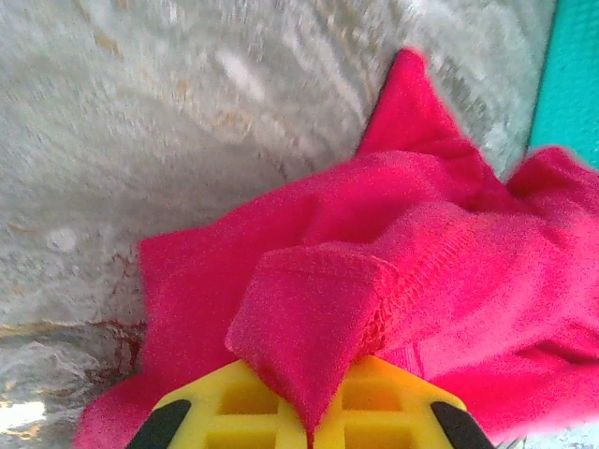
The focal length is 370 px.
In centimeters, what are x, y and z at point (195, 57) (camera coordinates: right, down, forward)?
(-5.1, -7.9, 17.2)

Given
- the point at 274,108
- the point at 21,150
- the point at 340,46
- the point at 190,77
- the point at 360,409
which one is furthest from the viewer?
the point at 340,46

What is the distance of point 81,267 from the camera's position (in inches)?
6.17

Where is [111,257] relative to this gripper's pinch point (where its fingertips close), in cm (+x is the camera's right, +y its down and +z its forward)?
(-8.8, -2.0, 7.1)

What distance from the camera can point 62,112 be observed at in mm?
142

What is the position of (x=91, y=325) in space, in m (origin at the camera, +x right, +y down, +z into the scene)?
(-0.096, 0.045, 0.164)

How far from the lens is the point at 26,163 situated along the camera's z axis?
138mm

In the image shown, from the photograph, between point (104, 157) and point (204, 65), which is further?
point (204, 65)

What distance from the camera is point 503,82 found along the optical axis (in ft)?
1.258

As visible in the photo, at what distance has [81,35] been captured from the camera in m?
0.142

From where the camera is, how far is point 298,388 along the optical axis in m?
0.066

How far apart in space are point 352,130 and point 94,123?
157mm

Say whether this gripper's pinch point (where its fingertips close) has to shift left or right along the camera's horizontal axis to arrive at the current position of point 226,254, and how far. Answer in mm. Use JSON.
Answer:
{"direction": "left", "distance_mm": 37}

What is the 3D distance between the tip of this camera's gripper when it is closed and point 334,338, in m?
0.024

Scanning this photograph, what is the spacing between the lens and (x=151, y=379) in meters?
0.169

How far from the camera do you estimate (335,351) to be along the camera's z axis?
0.235 feet

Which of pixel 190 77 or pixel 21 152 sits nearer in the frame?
pixel 21 152

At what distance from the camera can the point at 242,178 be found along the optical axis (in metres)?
0.201

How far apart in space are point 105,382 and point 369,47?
249mm

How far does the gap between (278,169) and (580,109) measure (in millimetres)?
382

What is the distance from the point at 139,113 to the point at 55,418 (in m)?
0.140

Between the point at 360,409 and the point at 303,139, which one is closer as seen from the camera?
the point at 360,409

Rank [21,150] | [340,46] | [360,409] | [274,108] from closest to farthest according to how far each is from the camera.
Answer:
1. [360,409]
2. [21,150]
3. [274,108]
4. [340,46]

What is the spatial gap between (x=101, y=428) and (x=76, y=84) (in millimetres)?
144

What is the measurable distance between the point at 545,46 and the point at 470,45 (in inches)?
7.37

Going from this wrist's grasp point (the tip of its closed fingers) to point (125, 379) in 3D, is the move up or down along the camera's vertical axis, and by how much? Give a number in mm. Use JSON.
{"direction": "down", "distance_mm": 40}

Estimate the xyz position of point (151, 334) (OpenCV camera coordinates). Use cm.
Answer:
(-7.0, 5.0, 16.7)
